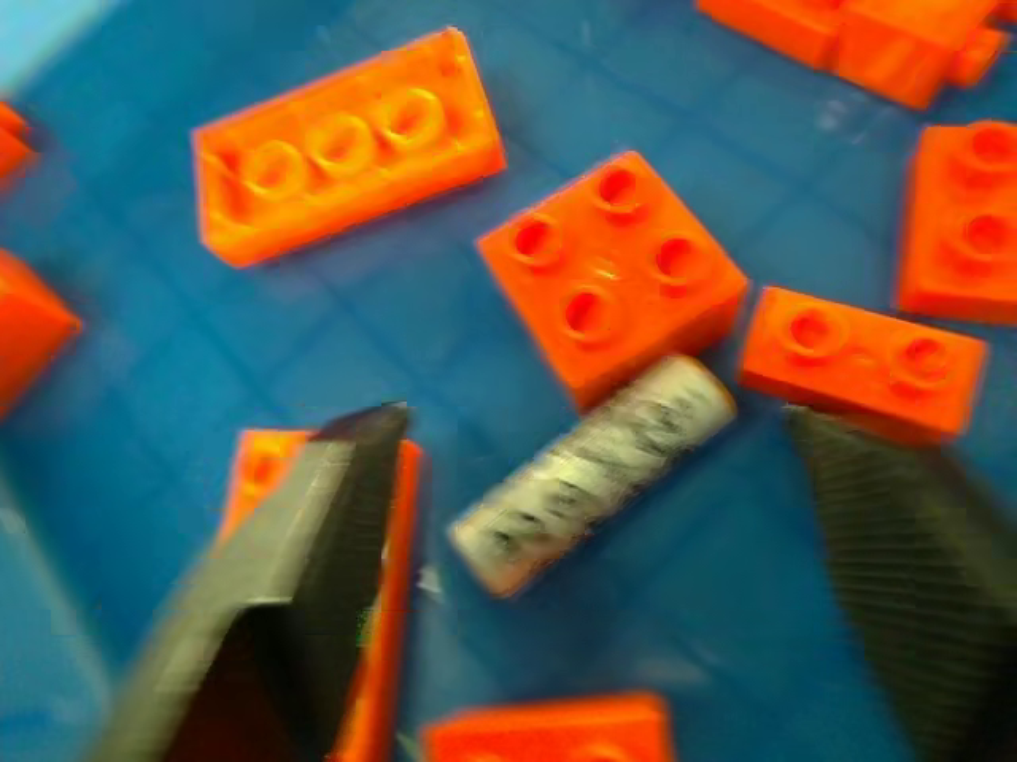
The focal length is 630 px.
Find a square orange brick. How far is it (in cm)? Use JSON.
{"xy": [612, 273], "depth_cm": 10.4}
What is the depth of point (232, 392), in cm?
13.3
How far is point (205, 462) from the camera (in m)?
0.128
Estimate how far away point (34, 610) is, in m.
0.121
